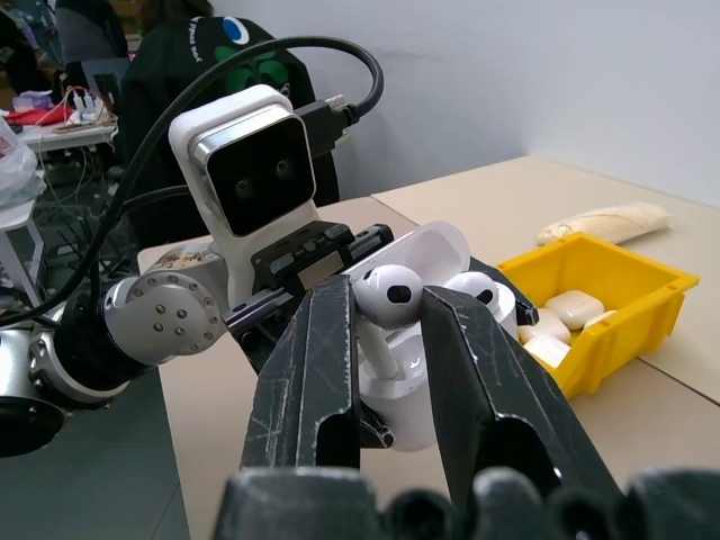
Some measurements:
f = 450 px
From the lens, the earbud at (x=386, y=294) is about 0.097 metres away.
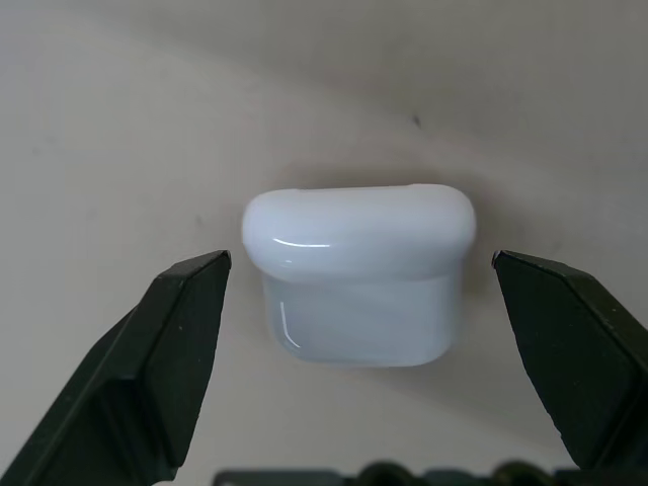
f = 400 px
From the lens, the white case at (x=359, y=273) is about 0.087 metres away.
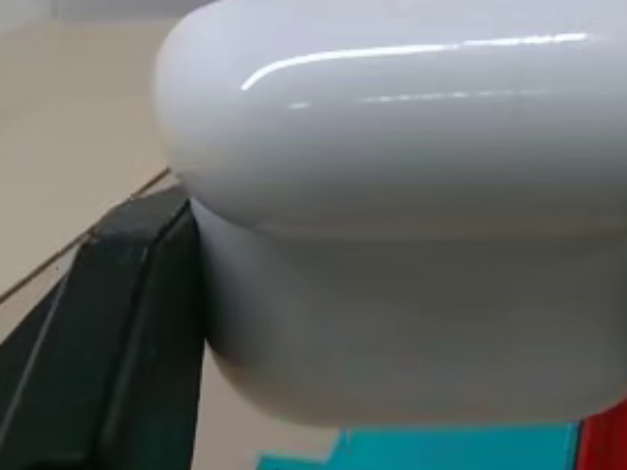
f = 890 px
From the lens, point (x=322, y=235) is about 0.081 metres away.
